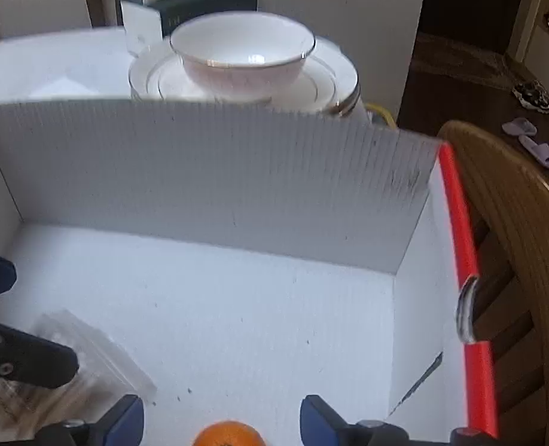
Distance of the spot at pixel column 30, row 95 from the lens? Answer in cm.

45.0 centimetres

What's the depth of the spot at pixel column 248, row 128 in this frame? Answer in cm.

23.1 centimetres

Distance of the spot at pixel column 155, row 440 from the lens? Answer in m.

0.201 metres

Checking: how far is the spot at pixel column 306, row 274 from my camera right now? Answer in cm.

28.4 centimetres

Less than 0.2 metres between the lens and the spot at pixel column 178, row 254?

No

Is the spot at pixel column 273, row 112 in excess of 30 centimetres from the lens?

No

